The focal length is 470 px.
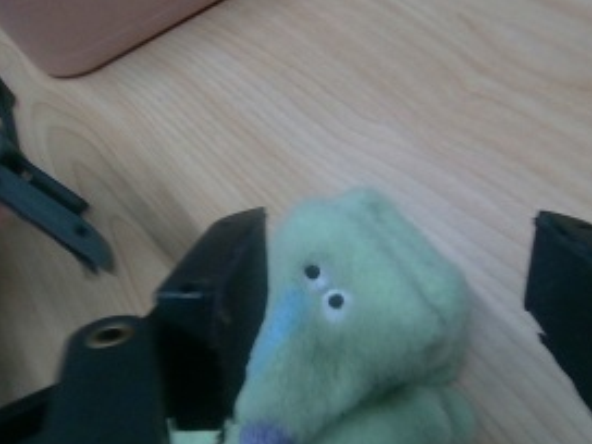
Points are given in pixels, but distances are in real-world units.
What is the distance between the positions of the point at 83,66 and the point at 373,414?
273 mm

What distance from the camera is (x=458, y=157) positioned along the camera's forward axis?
0.216 m

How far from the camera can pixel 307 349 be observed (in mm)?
133

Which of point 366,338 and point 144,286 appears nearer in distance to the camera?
point 366,338

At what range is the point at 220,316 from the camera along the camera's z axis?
73mm

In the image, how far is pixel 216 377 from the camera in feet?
0.241

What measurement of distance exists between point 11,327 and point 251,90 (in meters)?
0.163

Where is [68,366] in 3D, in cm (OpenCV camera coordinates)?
(-2.9, 1.9, 6.4)

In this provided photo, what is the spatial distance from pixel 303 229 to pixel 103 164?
0.154 meters

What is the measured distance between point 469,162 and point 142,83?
197 mm

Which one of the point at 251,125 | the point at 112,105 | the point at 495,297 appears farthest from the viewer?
the point at 112,105

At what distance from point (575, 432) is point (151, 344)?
0.478 ft

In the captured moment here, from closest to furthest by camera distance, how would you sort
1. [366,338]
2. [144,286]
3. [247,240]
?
[247,240]
[366,338]
[144,286]

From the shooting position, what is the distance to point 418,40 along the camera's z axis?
10.57 inches

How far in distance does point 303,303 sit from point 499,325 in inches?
3.21

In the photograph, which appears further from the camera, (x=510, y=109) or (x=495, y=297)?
(x=510, y=109)

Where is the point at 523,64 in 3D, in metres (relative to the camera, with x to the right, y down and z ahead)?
(0.122, -0.085, 0.242)

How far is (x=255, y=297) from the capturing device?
9.4 centimetres

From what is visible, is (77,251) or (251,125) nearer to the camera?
(77,251)

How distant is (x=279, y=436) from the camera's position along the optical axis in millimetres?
126

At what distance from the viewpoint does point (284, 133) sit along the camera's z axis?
0.248m

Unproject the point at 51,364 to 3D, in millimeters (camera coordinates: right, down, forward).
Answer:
(-97, 57, 202)

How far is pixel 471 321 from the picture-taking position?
6.81 inches
